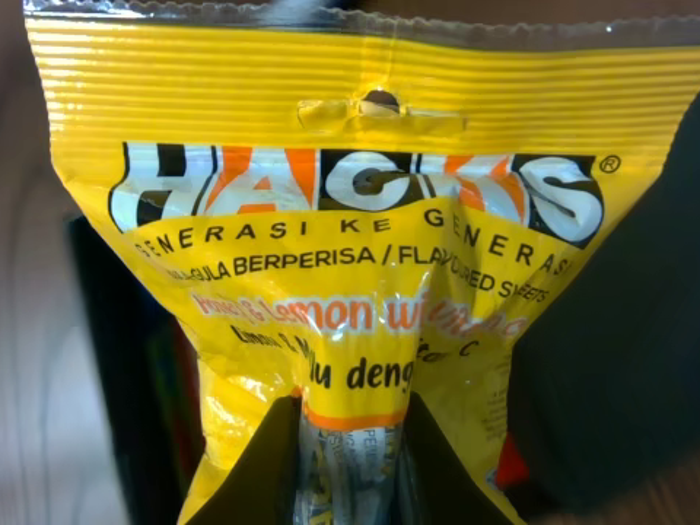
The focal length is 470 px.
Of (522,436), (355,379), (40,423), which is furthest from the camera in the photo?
(40,423)

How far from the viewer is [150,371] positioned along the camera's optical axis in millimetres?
274

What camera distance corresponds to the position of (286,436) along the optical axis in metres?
0.08

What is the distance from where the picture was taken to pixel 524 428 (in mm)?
269

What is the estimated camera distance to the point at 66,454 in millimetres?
290

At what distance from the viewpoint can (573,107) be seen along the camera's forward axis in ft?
0.26

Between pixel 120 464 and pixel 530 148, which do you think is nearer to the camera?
pixel 530 148

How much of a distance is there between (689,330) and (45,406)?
0.39 metres

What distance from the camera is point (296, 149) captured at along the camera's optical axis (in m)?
0.08

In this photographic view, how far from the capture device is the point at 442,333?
8.3 centimetres

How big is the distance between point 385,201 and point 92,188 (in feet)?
0.17

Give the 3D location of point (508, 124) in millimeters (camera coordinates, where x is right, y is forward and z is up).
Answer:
(27, 81, 23)

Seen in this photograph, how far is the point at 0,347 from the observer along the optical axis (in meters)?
0.31

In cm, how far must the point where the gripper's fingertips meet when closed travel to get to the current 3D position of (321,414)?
2.8

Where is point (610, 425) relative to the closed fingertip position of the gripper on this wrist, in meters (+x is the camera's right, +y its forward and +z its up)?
(0.148, 0.171, -0.056)

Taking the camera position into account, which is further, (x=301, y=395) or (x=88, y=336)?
(x=88, y=336)

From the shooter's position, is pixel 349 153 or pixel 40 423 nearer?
pixel 349 153

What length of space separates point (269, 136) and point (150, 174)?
0.074 feet

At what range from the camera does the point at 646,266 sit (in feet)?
0.91

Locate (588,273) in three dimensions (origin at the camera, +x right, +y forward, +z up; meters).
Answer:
(0.140, 0.281, -0.006)

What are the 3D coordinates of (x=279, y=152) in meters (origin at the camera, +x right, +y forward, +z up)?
(-0.013, 0.083, 0.019)

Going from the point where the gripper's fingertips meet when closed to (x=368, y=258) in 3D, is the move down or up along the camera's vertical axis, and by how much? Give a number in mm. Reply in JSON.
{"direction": "up", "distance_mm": 35}

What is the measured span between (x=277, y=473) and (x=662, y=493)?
0.28 m

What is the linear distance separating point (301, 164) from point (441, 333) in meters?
0.04

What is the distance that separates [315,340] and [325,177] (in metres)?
0.03

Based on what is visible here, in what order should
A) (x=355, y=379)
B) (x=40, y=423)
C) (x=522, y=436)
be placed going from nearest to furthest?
(x=355, y=379), (x=522, y=436), (x=40, y=423)

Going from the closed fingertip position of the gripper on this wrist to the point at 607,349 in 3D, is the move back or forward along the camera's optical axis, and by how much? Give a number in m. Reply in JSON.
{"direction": "forward", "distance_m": 0.178}
